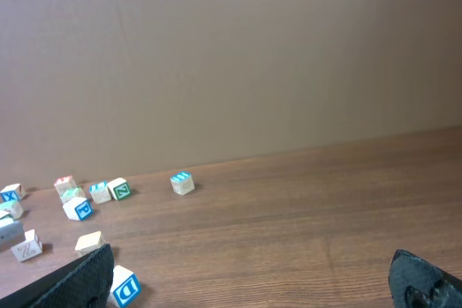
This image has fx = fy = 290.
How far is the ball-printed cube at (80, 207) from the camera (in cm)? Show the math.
Real span ≈ 4.2 cm
Edges: (67, 216), (88, 202)
Apparent span = sqrt((88 - 67)^2 + (216 - 202)^2) = 25 px
Distance = focal length * real span / apparent span = 290 * 4.2 / 25 = 48.7 cm
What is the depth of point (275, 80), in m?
0.571
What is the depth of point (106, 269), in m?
0.091
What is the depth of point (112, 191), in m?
0.545
